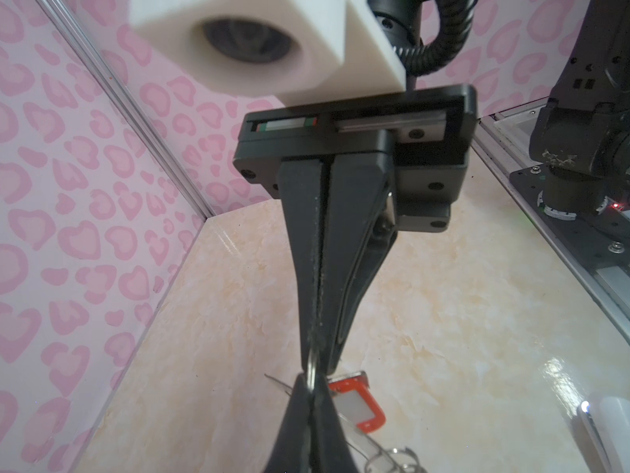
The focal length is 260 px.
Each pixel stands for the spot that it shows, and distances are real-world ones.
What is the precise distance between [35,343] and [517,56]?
0.992 metres

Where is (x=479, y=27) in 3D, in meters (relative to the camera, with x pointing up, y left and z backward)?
(0.378, -0.319, -0.521)

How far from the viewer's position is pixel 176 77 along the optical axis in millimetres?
602

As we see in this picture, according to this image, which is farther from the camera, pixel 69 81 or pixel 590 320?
pixel 69 81

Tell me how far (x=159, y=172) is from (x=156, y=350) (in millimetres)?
431

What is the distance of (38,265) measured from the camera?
41.9 centimetres

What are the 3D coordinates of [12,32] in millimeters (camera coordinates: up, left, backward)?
(336, 533, -450)

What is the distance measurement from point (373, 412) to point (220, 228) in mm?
666

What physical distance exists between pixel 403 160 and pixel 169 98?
706mm

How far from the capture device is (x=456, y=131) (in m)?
0.103

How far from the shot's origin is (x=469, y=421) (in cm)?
26.9

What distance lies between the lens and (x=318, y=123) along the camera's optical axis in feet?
0.368

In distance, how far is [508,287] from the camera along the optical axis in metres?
0.346

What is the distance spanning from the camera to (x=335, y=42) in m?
0.060

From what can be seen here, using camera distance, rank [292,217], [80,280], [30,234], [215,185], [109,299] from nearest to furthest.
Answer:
1. [292,217]
2. [30,234]
3. [80,280]
4. [109,299]
5. [215,185]

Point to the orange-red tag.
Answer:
(358, 403)

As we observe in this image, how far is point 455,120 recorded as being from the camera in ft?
0.332
